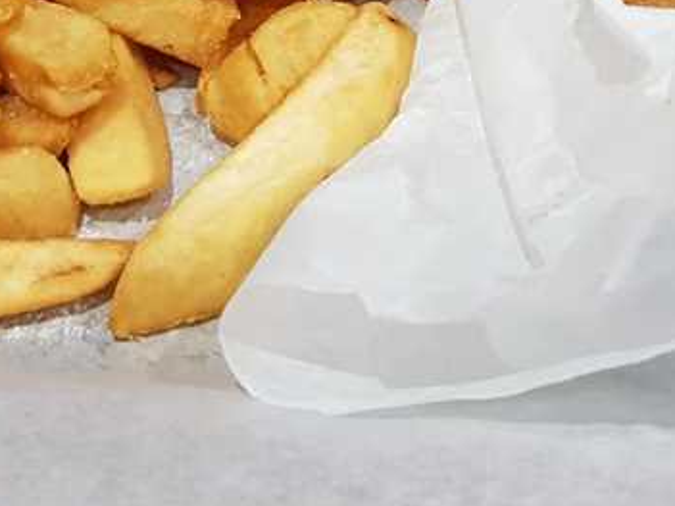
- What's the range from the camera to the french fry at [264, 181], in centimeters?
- 40.2 cm
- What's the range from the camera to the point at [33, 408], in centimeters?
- 36.8 cm
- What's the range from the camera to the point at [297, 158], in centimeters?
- 40.5 cm
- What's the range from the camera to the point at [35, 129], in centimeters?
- 43.0 cm
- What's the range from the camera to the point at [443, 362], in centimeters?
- 38.2 cm
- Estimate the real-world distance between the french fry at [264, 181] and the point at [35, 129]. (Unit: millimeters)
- 53 mm
